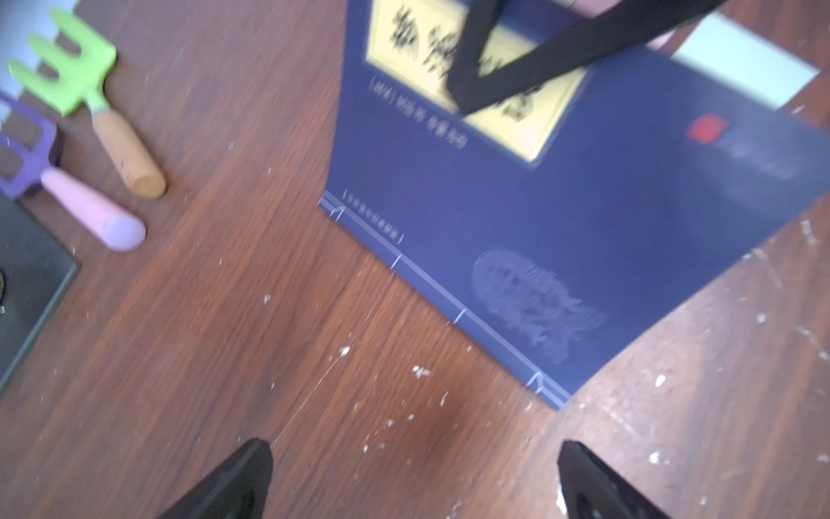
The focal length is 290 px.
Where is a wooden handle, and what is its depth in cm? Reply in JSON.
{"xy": [139, 171], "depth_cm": 20.9}
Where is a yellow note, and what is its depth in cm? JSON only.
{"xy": [416, 27], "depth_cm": 11.9}
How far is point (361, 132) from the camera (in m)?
0.158
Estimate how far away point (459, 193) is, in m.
0.140
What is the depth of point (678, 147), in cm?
8.9
